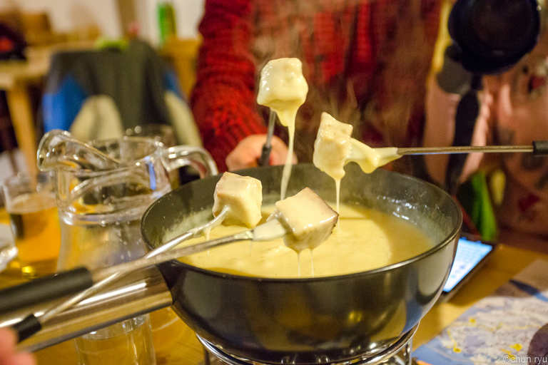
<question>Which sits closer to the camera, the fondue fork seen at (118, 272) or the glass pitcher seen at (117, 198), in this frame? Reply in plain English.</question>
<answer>The fondue fork is in front.</answer>
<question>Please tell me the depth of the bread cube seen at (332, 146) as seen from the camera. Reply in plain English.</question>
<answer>443 mm or so.</answer>
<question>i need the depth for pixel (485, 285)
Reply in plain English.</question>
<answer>It's roughly 512 mm from the lens.</answer>
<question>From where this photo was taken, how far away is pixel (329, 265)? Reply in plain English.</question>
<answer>It's roughly 418 mm from the lens.</answer>
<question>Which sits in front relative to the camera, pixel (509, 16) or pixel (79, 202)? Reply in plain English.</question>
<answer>Pixel (79, 202) is closest.</answer>
